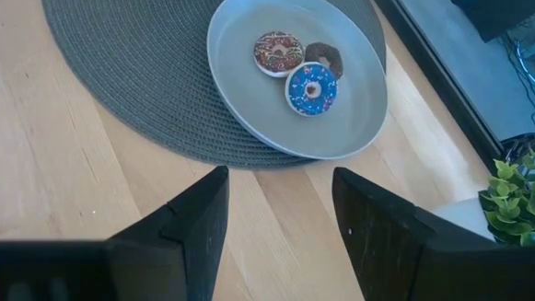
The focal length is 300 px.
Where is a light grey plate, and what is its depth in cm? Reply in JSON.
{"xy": [266, 7], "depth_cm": 32.6}
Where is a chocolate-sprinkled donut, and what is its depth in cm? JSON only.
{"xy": [319, 51], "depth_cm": 30.0}
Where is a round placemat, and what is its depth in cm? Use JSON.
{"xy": [129, 16], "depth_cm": 26.6}
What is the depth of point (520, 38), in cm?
259.7
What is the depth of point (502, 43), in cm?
254.7
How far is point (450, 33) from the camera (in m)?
2.294
